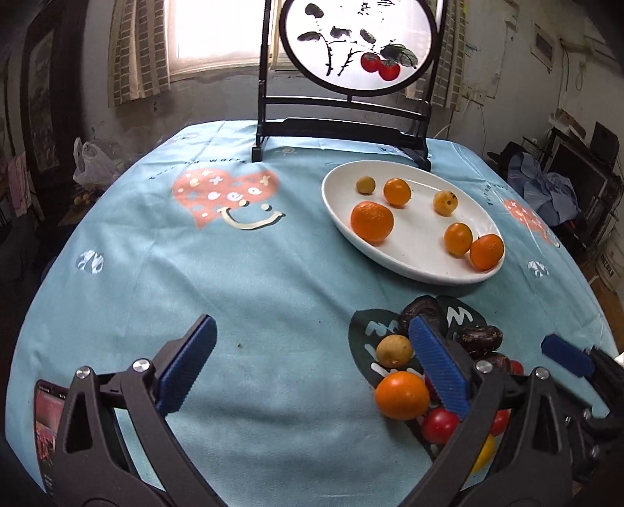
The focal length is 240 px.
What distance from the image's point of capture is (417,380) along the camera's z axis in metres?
0.131

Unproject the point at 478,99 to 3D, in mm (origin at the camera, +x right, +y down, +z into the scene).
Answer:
(894, -795, 868)

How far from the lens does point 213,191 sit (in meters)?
0.306

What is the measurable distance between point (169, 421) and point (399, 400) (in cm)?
16.1

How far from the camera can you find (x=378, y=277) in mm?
226

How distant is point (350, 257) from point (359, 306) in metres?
0.058

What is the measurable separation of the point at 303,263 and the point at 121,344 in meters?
0.192

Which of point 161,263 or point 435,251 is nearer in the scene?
point 161,263

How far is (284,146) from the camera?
454mm

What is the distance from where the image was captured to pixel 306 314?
19.4 cm

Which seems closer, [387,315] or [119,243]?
[387,315]

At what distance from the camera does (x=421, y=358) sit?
0.096m

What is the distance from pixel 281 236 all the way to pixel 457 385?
0.732ft

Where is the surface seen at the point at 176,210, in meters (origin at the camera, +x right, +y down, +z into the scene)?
(-0.173, -0.047, 0.270)

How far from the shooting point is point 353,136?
457 millimetres

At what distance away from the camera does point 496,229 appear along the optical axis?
10.46 inches

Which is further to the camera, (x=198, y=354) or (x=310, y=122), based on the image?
(x=310, y=122)
